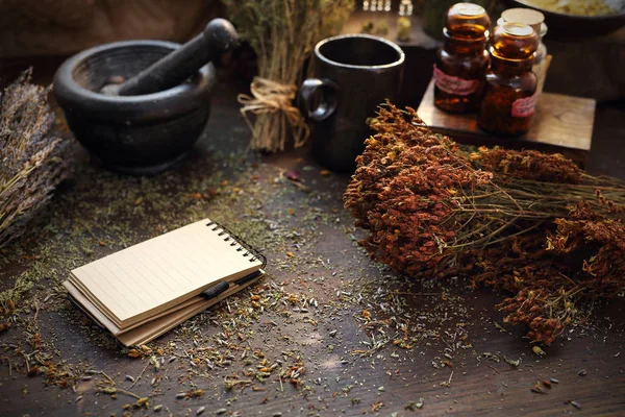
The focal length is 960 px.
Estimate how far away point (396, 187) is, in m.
0.701
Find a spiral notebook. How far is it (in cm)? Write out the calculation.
Location: (165, 279)
Endpoints: (79, 307), (256, 252)
Size in pixels = sqrt((256 - 79)**2 + (307 - 252)**2) = 185 px
Real size ~ 14.0 cm
Depth = focal length * real size / size in pixels = 960 * 14.0 / 185 = 72.6 cm
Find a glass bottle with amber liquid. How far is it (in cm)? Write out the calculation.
Location: (509, 81)
Endpoints: (503, 135), (517, 23)
Size in pixels = sqrt((517 - 503)**2 + (135 - 23)**2) = 113 px
Real size ~ 9.1 cm
Depth = focal length * real size / size in pixels = 960 * 9.1 / 113 = 77.3 cm
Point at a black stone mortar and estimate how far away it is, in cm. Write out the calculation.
Location: (132, 116)
Endpoints: (55, 78), (201, 130)
Size in pixels = sqrt((201 - 55)**2 + (130 - 78)**2) = 155 px
Real size ~ 13.3 cm
Depth = focal length * real size / size in pixels = 960 * 13.3 / 155 = 82.4 cm
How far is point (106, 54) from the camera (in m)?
0.869
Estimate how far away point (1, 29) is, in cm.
92.8
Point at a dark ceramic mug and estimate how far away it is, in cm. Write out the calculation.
Location: (348, 94)
Endpoints: (323, 165), (370, 35)
Size in pixels = sqrt((370 - 323)**2 + (165 - 35)**2) = 138 px
Real size ~ 12.2 cm
Depth = focal length * real size / size in pixels = 960 * 12.2 / 138 = 84.9 cm
